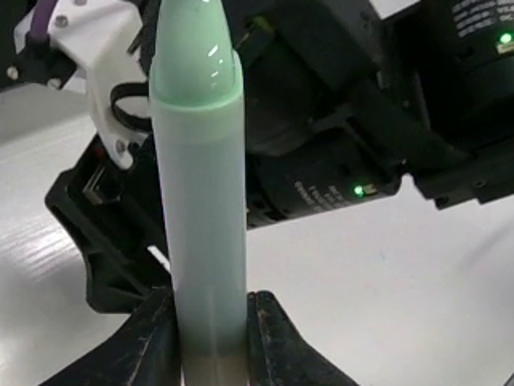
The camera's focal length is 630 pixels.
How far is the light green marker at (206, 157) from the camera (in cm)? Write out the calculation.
Actual size ≈ 1.4 cm
Opposite edges: (157, 161), (243, 155)
Size in pixels = √((243 − 157)² + (161 − 155)²) = 86 px
Depth = focal length × actual size ÷ size in pixels = 630 × 1.4 ÷ 86 = 10.3 cm
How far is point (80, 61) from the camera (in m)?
0.263
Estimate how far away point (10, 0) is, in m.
0.356
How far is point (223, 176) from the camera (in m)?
0.098
